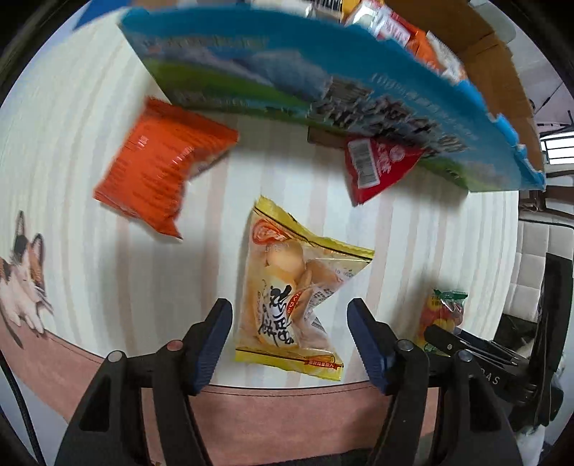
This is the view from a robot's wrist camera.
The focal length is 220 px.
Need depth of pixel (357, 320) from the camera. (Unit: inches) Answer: 3.8 in
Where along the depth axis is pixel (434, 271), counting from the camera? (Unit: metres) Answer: 0.211 m
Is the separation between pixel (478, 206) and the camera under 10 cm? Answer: no
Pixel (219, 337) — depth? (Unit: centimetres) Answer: 9.0 cm
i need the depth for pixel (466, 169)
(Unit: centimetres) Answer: 14.5 cm
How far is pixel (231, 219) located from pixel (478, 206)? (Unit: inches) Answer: 12.2 in
